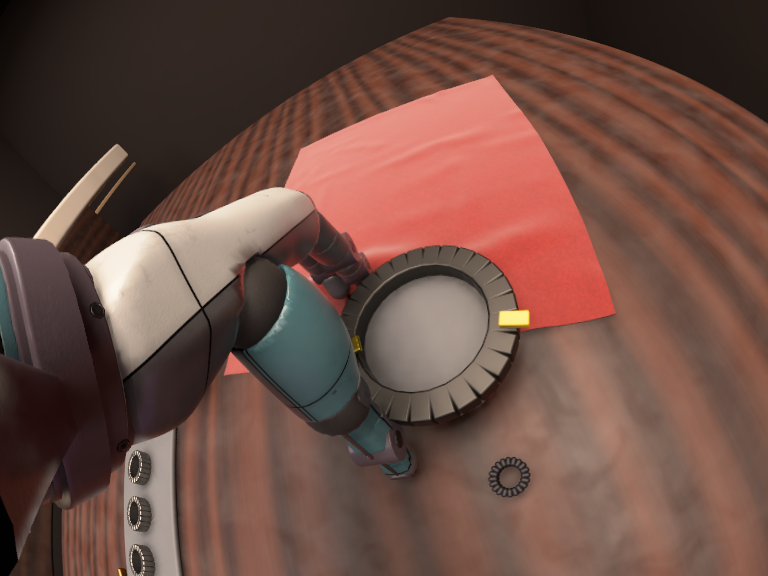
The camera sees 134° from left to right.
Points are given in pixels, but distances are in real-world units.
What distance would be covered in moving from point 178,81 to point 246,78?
444mm

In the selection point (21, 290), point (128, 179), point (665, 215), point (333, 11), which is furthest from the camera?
point (128, 179)

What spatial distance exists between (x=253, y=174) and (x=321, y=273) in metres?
0.432

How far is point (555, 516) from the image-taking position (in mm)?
123

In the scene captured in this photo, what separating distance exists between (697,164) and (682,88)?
0.166 metres

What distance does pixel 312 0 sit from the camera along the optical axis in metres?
1.340

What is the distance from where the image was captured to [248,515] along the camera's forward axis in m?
0.194

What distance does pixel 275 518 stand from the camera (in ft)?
0.607

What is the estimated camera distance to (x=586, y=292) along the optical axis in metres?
0.180

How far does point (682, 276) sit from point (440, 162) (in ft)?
0.817

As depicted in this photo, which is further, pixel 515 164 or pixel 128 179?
pixel 128 179

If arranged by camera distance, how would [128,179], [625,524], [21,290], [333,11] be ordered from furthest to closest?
[128,179] > [333,11] > [625,524] > [21,290]

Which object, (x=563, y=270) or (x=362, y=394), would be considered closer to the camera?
(x=362, y=394)

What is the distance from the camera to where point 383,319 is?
20.2 cm

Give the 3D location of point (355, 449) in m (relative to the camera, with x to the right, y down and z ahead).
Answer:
(-0.013, 0.076, 0.142)

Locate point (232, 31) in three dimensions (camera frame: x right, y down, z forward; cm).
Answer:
(-87.8, -148.7, 134.5)

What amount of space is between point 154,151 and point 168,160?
0.413 ft

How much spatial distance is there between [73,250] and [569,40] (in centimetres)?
138.8

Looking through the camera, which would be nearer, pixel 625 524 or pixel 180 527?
pixel 625 524

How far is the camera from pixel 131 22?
3.430ft

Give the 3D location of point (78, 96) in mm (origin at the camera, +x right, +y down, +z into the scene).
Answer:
(-1987, -1245, 1192)

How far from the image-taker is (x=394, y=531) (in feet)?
0.503

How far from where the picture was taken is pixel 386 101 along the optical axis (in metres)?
0.485
